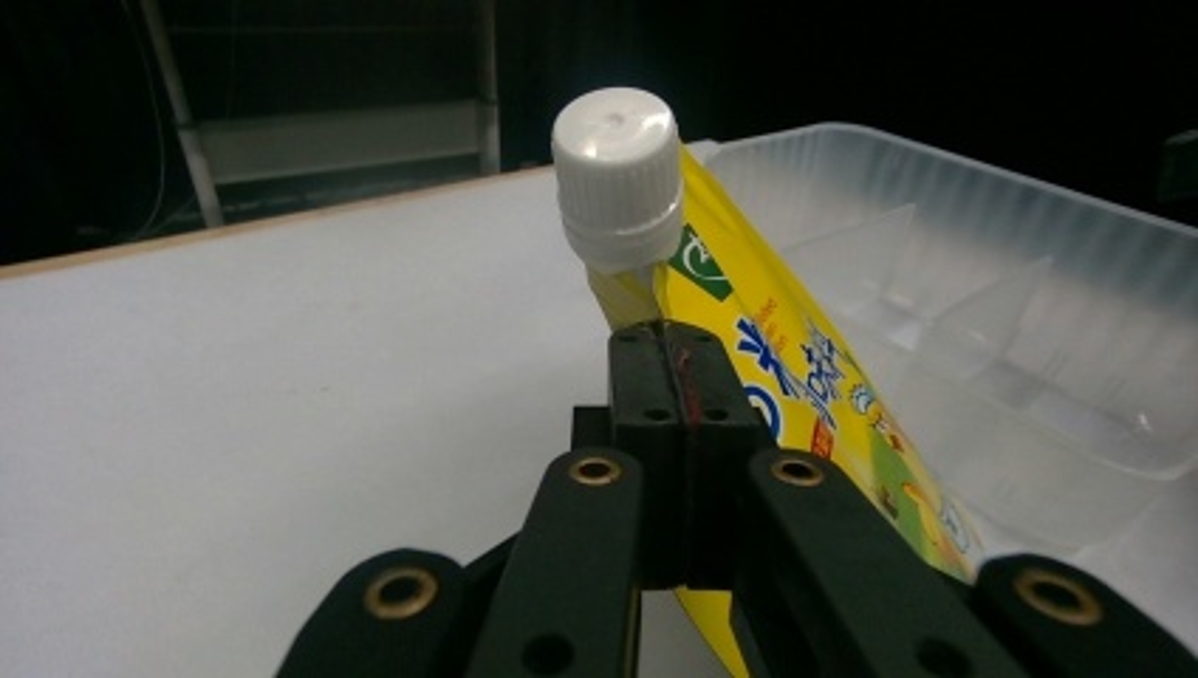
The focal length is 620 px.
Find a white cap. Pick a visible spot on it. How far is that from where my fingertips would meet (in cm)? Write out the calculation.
Where the fingertips would meet: pixel (651, 380), depth ~ 11.4 cm
White cap: pixel (614, 128), depth ~ 8.8 cm
Ahead = object depth - fingertip depth = 8.8 - 11.4 = -2.6 cm
Right of the fingertips ~ -0.7 cm
Down from the fingertips ~ -3.8 cm
Straight-line distance = sqrt(ahead**2 + right**2 + down**2) = sqrt((-2.6)**2 + (-0.7)**2 + (-3.8)**2) = 4.7 cm
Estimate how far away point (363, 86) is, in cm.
153.9
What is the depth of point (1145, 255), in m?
0.278
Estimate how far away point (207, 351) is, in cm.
29.5
